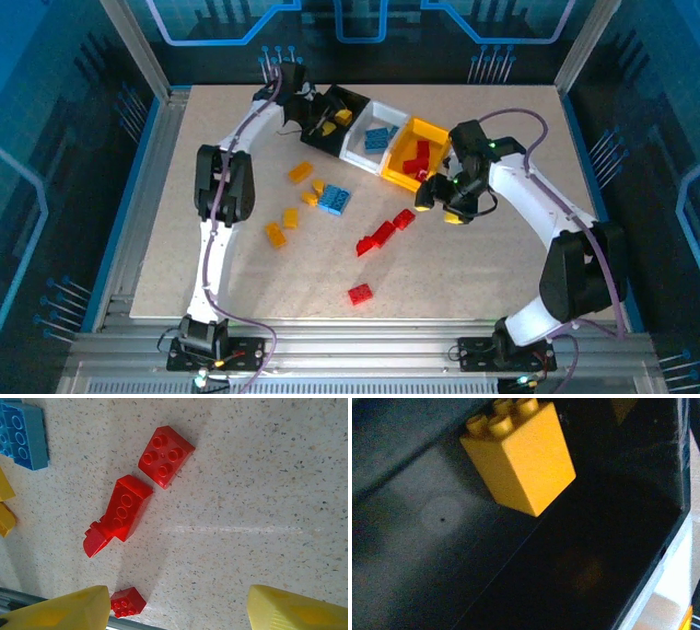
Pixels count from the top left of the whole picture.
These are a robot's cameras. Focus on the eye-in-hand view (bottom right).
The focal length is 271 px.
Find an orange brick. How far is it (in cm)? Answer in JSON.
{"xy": [519, 455], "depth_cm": 10.9}
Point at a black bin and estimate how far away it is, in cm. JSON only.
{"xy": [567, 569], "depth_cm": 14.8}
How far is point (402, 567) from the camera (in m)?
0.119
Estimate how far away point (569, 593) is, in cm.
13.9
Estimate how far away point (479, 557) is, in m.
0.147
